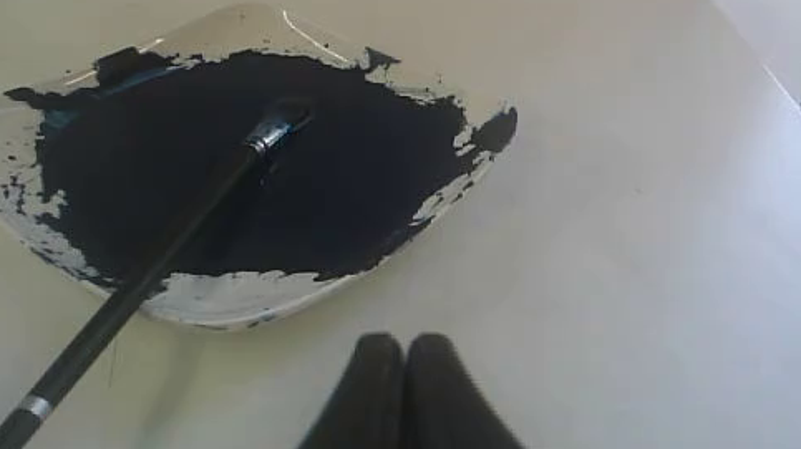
gap fingertips the dish at (244,299)	233 mm
the brush at (111,323) camera distance	298 mm
the brush at (111,323) left-right offset	Left: 101 mm
